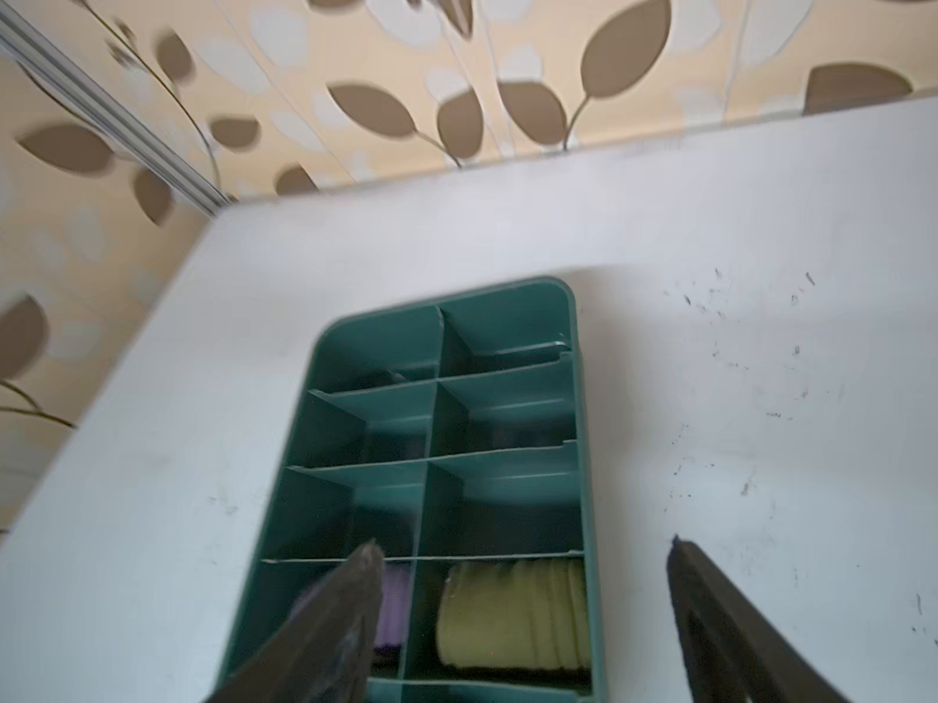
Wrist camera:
Would the camera flash's light be weaker by the time it reached the purple sock at <394, 607> than at the olive sock at <511, 613>? Answer: no
Consider two claims. First: the olive sock at <511, 613> is farther from the lens than the purple sock at <394, 607>. Second: the purple sock at <394, 607> is farther from the lens than the olive sock at <511, 613>. Which one is correct, the second claim or the first claim? Answer: the first claim
